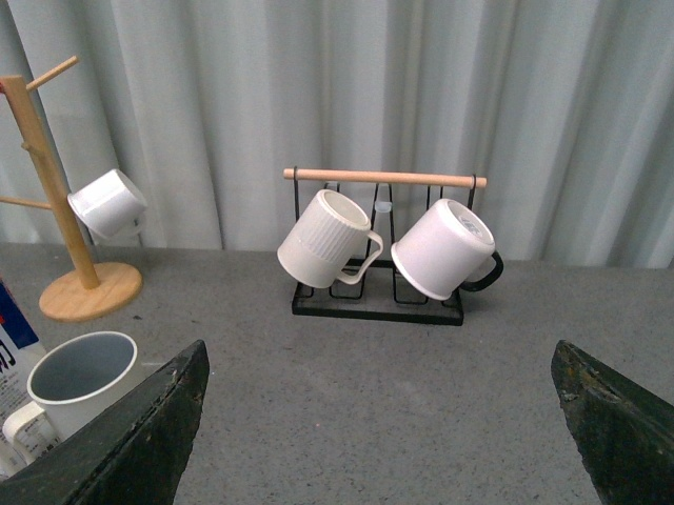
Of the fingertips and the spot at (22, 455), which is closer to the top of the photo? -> The fingertips are nearer the top of the photo than the spot at (22, 455).
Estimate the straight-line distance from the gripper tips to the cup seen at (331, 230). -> The gap is 37.5 centimeters.
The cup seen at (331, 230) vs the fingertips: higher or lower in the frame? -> In the frame, the cup seen at (331, 230) appears higher than the fingertips.
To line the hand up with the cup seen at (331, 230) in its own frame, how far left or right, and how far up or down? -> Move the gripper 1.7 centimeters left and 14.1 centimeters down.
